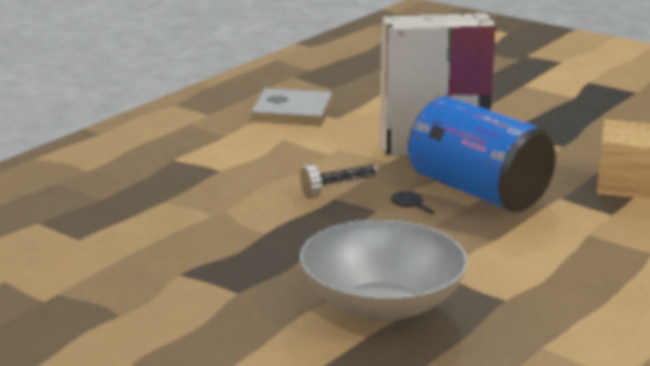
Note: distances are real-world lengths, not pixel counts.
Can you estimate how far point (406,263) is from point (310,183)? 16 cm.
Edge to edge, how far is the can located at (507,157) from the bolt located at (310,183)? 3 cm.
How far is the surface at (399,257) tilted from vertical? 47 deg.
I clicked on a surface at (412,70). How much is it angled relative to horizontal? 90 deg.
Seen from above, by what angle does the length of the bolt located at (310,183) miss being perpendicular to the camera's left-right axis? 66 deg.
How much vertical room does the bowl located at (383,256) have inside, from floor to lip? 4 cm.
